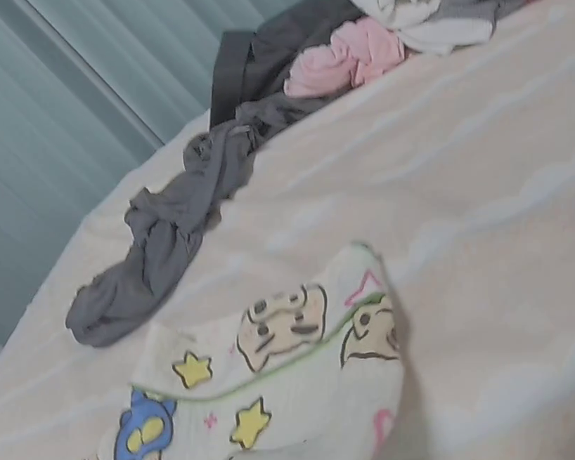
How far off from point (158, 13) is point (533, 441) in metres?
1.42

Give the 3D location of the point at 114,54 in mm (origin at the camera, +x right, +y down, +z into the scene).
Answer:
(-596, -647, 1165)

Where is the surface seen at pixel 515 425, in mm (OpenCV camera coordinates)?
(64, 51, 84)

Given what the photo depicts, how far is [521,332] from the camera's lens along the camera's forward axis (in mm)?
103

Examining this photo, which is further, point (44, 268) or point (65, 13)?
point (44, 268)

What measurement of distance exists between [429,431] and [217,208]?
10.96 inches

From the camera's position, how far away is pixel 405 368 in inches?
4.70

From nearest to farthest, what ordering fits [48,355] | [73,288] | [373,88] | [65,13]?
[373,88], [48,355], [73,288], [65,13]

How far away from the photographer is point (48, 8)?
103.6cm

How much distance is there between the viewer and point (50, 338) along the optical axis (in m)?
0.43

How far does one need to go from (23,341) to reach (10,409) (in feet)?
0.78

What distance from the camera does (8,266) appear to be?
151.4 cm

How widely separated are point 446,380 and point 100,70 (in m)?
1.44

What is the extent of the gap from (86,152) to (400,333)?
1.51m

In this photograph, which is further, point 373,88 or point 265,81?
point 265,81

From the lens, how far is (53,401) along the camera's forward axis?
10.85 inches

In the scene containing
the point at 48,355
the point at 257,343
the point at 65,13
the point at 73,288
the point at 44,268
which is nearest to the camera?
the point at 257,343

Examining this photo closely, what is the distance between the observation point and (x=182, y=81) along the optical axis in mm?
1255

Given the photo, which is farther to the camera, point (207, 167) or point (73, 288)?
point (73, 288)

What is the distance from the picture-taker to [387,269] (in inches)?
6.35

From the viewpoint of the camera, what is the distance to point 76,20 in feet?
3.55

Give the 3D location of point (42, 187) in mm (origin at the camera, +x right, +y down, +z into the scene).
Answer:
(-1051, -210, 1373)

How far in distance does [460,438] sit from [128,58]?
1422 mm
